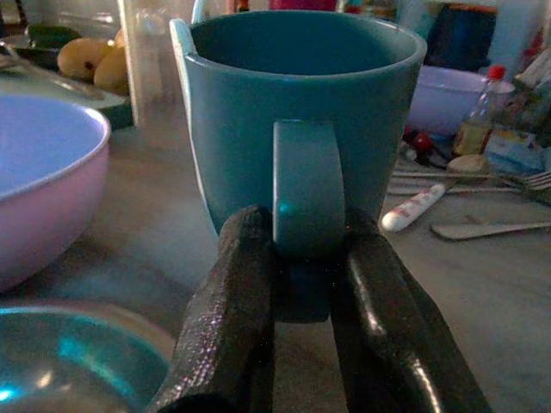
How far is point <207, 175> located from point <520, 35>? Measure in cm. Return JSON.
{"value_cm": 47.0}
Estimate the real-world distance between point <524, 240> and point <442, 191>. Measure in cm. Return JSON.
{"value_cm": 6.2}
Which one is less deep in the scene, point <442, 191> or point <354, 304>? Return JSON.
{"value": "point <354, 304>"}
